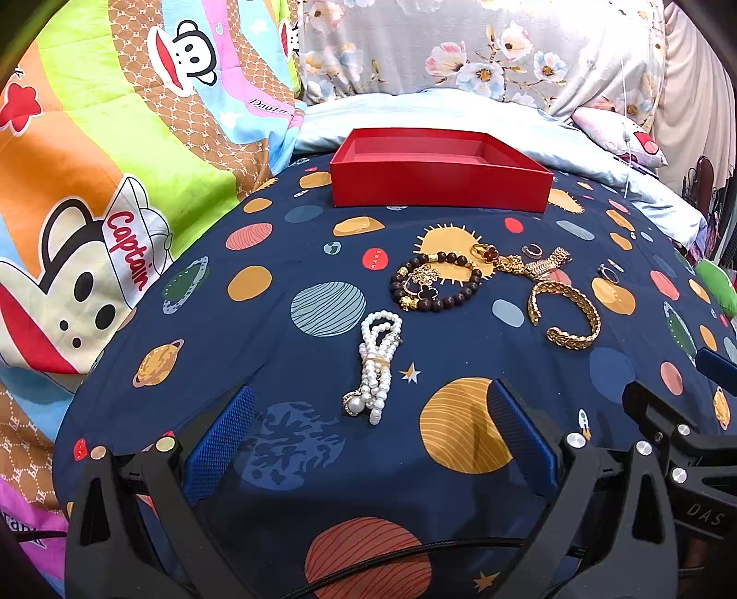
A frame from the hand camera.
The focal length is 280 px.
(1) Tell me the distance between pixel (151, 406) and pixel (318, 449). (Unit: centimetres) Number only.
Solution: 10.5
(2) distance pixel (554, 158) and pixel (196, 447)
(Unit: centimetres) Number only.
Solution: 63.1
(3) Distance of pixel (318, 449) from the lens? (Unit: centimetres) Number only.
Solution: 11.2
